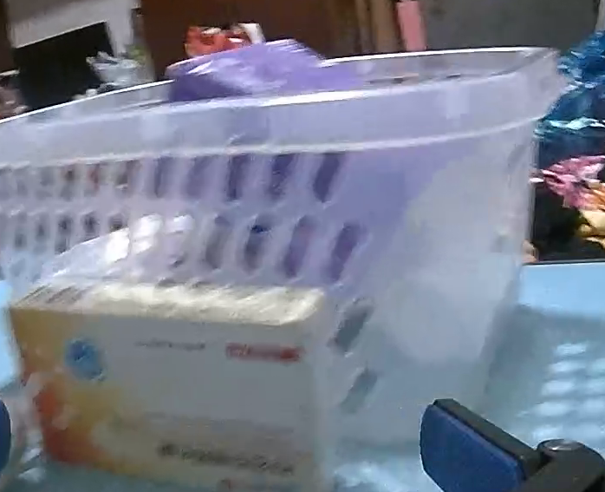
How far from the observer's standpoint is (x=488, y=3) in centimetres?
252.3

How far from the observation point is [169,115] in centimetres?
20.2

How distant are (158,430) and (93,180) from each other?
0.10 meters

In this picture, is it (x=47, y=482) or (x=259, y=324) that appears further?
(x=47, y=482)

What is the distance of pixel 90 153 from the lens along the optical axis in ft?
0.73

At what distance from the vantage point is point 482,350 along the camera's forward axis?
0.24 metres

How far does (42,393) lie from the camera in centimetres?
23.6

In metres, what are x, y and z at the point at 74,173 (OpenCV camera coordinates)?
(-0.090, -0.029, 0.244)

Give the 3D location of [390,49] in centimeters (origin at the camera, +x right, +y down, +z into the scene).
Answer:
(39.5, -84.7, 270.0)

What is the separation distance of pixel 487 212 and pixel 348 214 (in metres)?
0.05

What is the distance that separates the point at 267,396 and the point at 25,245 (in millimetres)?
158

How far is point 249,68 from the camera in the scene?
29.1cm

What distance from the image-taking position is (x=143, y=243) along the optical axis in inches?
9.80

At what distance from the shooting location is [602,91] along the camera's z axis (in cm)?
142.2

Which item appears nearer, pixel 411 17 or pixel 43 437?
pixel 43 437

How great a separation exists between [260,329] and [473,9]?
267.1 cm

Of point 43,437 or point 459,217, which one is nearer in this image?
point 459,217

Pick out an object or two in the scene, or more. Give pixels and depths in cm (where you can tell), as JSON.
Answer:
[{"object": "yellow-white box", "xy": [181, 372], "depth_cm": 20.8}, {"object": "clear plastic basket", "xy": [440, 103]}, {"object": "purple tissue pack", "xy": [251, 71], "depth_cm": 28.9}]
